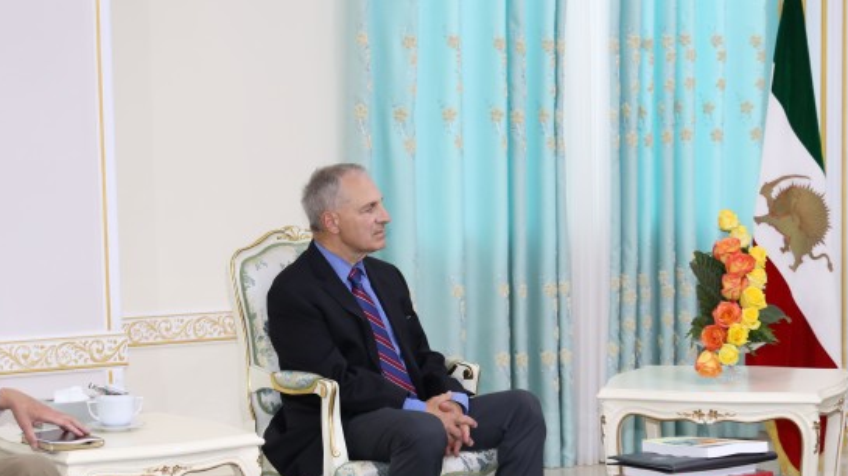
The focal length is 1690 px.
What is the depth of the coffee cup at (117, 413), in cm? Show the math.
Endpoints: (88, 410), (141, 407)
Real size ≈ 15.2 cm
Size in the image = √((141 − 88)² + (410 − 407)²) = 53 px
Distance from the camera = focal length × real size / size in the image = 1690 × 15.2 / 53 = 484.7 cm
